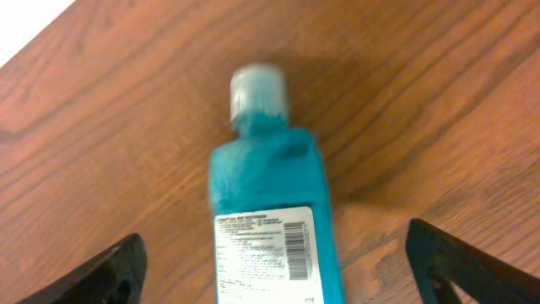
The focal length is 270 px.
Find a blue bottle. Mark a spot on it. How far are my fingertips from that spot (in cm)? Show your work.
Where the fingertips would meet: at (266, 251), depth ≈ 9.5 cm
Blue bottle: at (276, 256), depth ≈ 13.1 cm
Ahead = object depth - fingertip depth = 13.1 - 9.5 = 3.6 cm
Right of the fingertips ≈ 0.4 cm
Down from the fingertips ≈ 1.6 cm
Total distance = √(ahead² + right² + down²) = √(3.6² + 0.4² + 1.6²) = 4.0 cm
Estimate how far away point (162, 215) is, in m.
0.190
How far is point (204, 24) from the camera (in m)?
0.216
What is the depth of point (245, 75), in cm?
16.1
